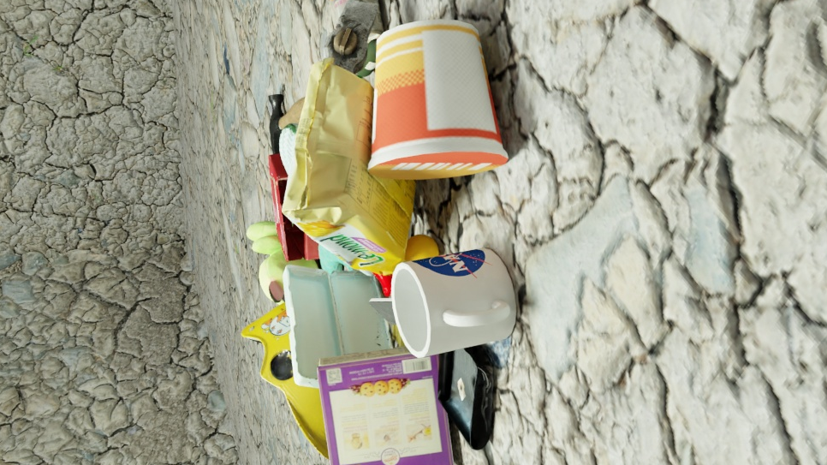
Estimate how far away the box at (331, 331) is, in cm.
102.8
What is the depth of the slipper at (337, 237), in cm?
104.6
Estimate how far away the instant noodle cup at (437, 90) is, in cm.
71.6
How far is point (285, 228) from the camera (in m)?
1.254
